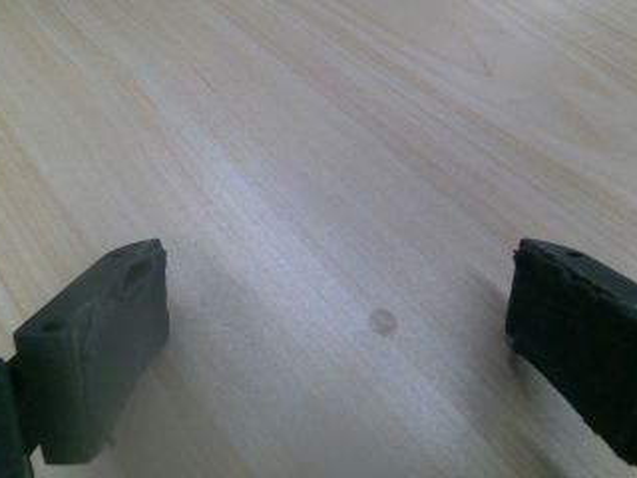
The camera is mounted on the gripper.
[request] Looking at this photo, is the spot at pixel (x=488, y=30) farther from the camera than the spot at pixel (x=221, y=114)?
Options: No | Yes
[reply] Yes
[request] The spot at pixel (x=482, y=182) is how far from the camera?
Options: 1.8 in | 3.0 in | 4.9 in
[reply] 4.9 in
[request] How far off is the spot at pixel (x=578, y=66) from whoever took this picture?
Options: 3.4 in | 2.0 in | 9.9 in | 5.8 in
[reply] 5.8 in
